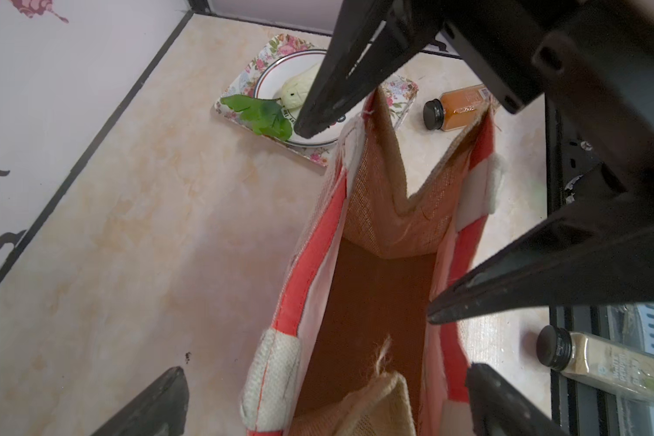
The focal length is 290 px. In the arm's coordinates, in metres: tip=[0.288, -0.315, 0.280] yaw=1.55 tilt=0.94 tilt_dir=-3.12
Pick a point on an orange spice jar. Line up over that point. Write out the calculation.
Orange spice jar: pixel (456, 107)
Where the gripper would land: (339, 380)
Gap right in the image ≈ 0.185 m
Gap up in the image ≈ 0.341 m
Image right, in the arm's axes = (cos(yaw), sin(yaw)) = (cos(1.55), sin(1.55)) = (0.021, 1.000)
Image up, in the arm's axes = (-sin(yaw), cos(yaw)) = (-1.000, 0.021)
Move = gap right × image right + gap up × image up = 0.185 × (0.021, 1.000) + 0.341 × (-1.000, 0.021) = (-0.337, 0.192) m
Goal = tip + move = (0.288, -0.315) + (-0.337, 0.192) = (-0.049, -0.123) m
Length of the move = √((-0.337)² + 0.192²) = 0.388 m
Lined up already (within 0.02 m)? 0.388 ≥ 0.02, so no
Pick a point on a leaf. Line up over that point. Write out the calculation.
Leaf: pixel (272, 121)
Where the gripper would land: (339, 380)
Gap right in the image ≈ -0.091 m
Gap up in the image ≈ 0.325 m
Image right, in the arm's axes = (cos(yaw), sin(yaw)) = (cos(1.55), sin(1.55)) = (0.021, 1.000)
Image up, in the arm's axes = (-sin(yaw), cos(yaw)) = (-1.000, 0.021)
Move = gap right × image right + gap up × image up = -0.091 × (0.021, 1.000) + 0.325 × (-1.000, 0.021) = (-0.327, -0.084) m
Goal = tip + move = (0.288, -0.315) + (-0.327, -0.084) = (-0.039, -0.399) m
Length of the move = √((-0.327)² + (-0.084)²) = 0.338 m
Lined up already (within 0.02 m)? 0.338 ≥ 0.02, so no
